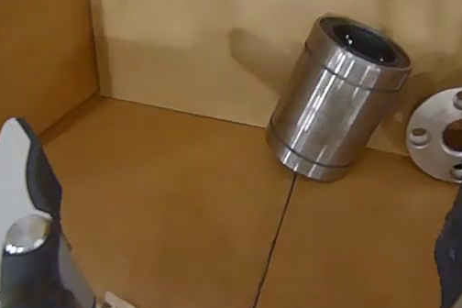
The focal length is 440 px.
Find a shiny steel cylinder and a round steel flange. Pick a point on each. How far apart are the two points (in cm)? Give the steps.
Shiny steel cylinder: at (339, 99), depth ≈ 20.6 cm
Round steel flange: at (453, 129), depth ≈ 23.0 cm
Difference across the image ≈ 6.8 cm
Depth difference = 23.0 − 20.6 = 2.4 cm
Straight-line distance = √(difference across the image² + depth difference²) = √(6.8² + 2.4²) = 7.2 cm
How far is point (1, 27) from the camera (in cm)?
21.0
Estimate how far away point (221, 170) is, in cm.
23.6
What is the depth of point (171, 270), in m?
0.175
